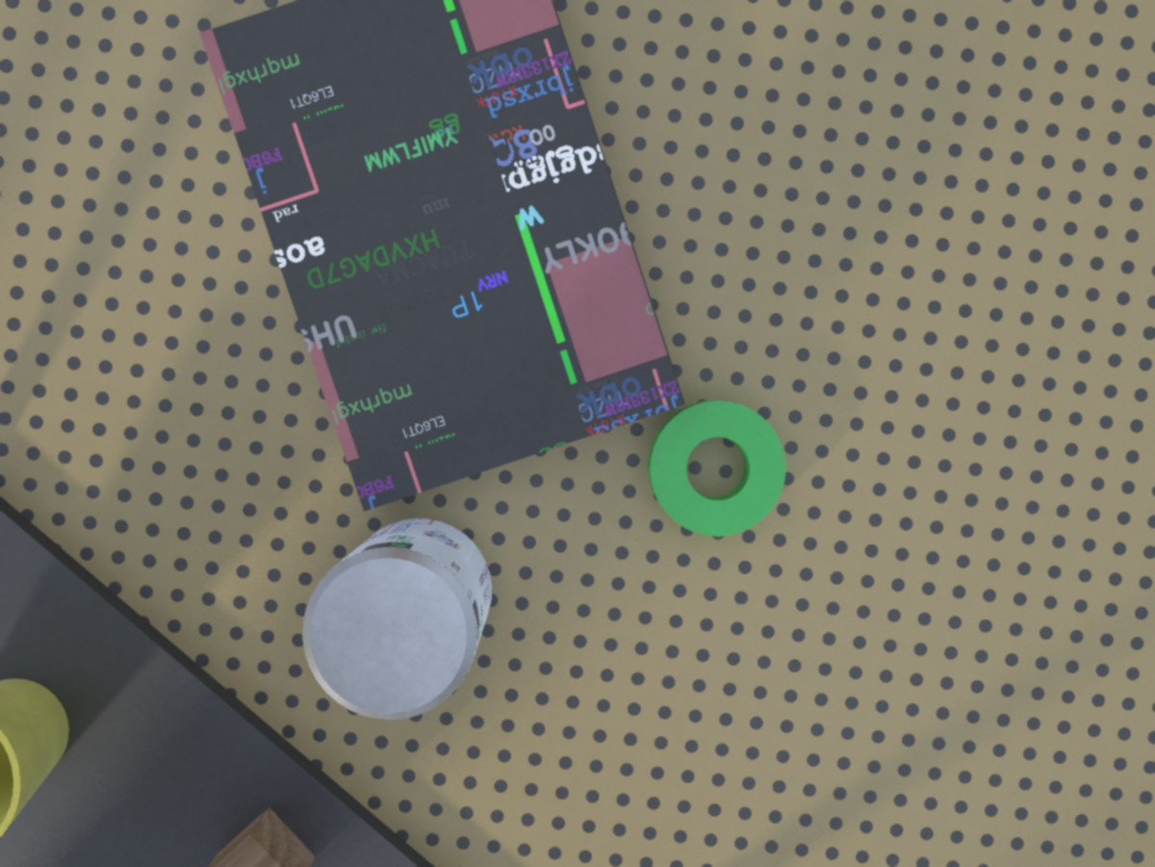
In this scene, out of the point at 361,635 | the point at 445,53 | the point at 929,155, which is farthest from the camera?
the point at 929,155

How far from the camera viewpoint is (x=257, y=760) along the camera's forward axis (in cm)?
57.7

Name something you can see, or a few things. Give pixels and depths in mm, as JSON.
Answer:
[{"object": "book", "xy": [443, 231], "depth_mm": 548}, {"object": "can", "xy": [398, 619], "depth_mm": 479}]

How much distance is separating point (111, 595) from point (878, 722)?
0.403 meters

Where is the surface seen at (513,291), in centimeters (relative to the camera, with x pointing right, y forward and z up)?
(-3.1, 54.9, 6.9)

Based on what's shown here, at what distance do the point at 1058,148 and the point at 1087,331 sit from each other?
9.5cm

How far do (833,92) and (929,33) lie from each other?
0.058 m

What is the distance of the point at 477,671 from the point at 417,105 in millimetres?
286

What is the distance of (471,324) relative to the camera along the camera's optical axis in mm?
550

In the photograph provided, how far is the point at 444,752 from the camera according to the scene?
0.593 m

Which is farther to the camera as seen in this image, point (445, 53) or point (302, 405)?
point (302, 405)

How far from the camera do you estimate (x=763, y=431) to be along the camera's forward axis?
0.568 m

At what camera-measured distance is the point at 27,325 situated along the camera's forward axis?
1.902 feet

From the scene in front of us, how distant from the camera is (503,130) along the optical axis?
54.6cm

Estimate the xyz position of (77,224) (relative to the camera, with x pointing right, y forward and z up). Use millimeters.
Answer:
(-254, 578, 106)

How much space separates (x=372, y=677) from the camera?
0.480 metres

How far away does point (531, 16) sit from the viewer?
0.544 metres

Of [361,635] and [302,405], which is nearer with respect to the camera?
[361,635]
